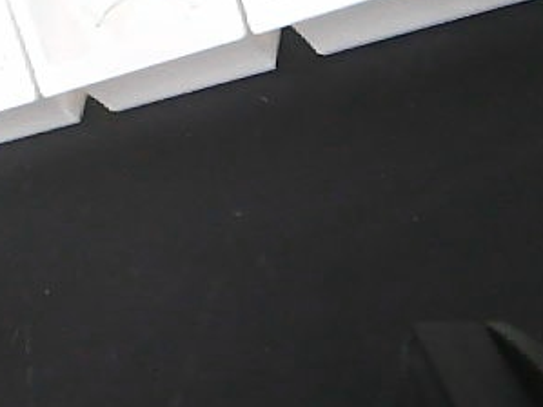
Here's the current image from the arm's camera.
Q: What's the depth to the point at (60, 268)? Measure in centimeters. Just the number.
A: 55.1
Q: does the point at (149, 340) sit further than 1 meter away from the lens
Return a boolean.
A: False
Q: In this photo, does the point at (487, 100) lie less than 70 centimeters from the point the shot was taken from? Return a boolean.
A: True
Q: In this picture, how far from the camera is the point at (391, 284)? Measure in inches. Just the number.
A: 17.0
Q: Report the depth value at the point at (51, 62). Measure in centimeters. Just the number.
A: 55.6
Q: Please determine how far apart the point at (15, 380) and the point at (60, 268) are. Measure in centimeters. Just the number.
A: 7.4
